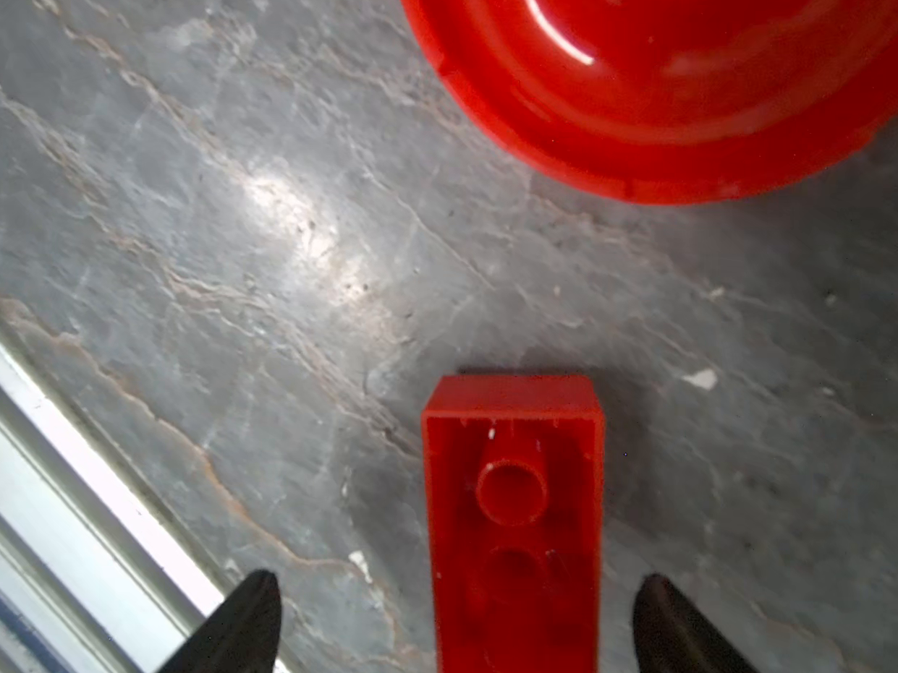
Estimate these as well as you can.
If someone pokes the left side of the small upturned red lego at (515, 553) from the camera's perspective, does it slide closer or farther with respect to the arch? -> closer
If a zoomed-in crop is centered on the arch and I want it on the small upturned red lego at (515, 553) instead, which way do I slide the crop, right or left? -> left
